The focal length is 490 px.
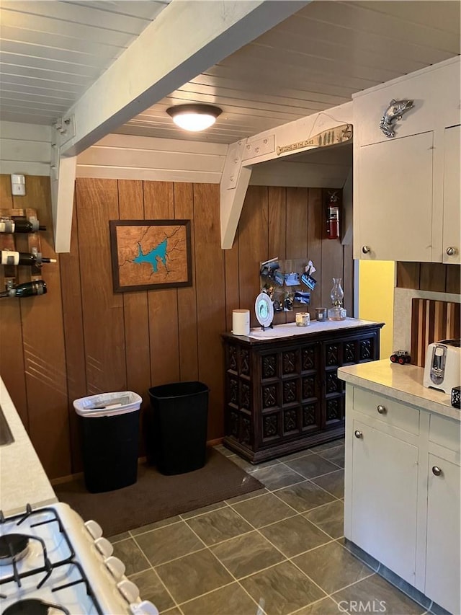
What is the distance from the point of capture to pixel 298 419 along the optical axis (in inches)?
144

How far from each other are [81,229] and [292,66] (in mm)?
1768

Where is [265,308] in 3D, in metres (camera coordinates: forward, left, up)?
(3.72, -0.26, -0.01)

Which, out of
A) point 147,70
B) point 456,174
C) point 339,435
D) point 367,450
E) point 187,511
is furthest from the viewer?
point 339,435

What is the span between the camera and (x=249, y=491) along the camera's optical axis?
3.08 metres

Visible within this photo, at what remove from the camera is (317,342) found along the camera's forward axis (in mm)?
3680

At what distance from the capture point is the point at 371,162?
2.31m

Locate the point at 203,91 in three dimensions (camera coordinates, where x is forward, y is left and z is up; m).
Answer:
(2.21, 0.12, 0.97)

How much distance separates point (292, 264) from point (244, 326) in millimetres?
768

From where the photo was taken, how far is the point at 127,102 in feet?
5.60

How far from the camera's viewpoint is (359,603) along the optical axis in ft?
6.91

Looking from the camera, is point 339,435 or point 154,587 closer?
point 154,587

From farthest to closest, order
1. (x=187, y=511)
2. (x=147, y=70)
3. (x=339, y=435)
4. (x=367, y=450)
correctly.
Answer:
(x=339, y=435) > (x=187, y=511) > (x=367, y=450) > (x=147, y=70)

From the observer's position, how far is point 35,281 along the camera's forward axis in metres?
2.97

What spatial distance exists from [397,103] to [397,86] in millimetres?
69

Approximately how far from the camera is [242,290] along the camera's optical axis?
12.6 feet

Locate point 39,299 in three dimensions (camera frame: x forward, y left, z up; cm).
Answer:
(306, 119, 5)

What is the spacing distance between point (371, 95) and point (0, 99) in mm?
1708

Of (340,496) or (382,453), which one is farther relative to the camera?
(340,496)

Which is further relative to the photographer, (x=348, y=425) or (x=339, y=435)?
(x=339, y=435)

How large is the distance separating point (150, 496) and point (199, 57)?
2.55 meters

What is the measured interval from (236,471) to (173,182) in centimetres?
203

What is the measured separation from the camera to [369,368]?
2.43 meters
